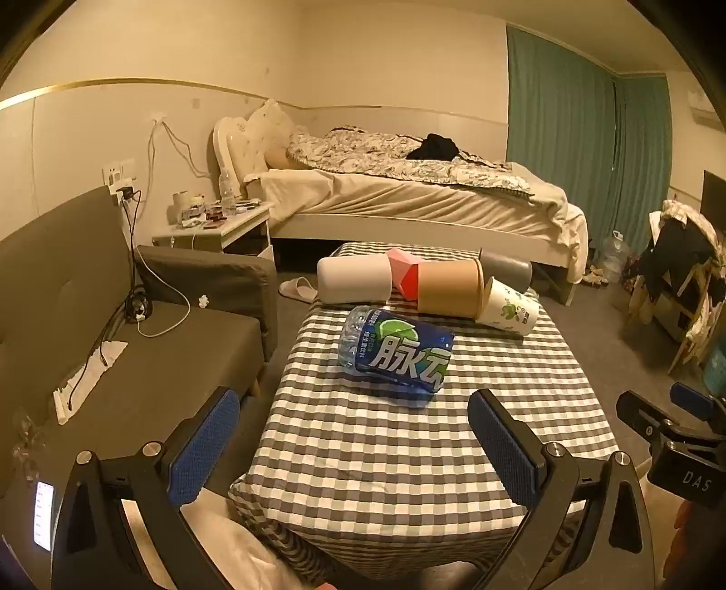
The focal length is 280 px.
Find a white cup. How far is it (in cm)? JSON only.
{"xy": [354, 278], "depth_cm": 38.8}
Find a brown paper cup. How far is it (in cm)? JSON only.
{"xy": [447, 287], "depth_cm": 35.3}
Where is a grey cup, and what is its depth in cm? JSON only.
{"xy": [506, 269], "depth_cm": 43.3}
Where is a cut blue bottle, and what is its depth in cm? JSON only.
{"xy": [397, 354], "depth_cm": 26.0}
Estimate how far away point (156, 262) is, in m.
0.748
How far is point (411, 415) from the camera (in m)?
0.259
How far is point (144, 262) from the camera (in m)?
0.738
